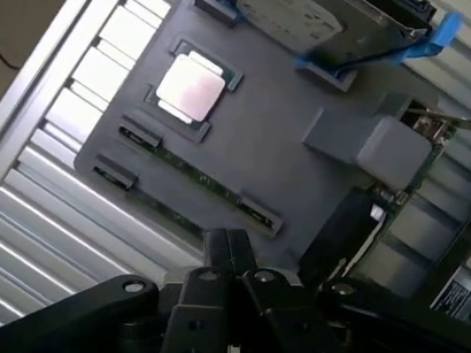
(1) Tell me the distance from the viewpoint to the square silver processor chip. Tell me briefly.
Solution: The distance from the camera to the square silver processor chip is 33.9 cm.
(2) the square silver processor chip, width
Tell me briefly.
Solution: The span of the square silver processor chip from edge to edge is 4.3 cm.
